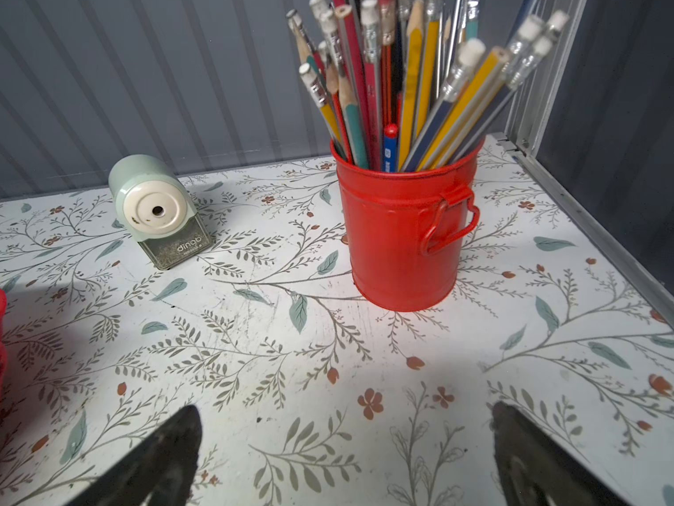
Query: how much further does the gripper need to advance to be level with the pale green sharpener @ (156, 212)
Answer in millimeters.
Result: 188
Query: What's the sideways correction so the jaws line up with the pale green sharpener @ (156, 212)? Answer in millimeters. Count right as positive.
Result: -165
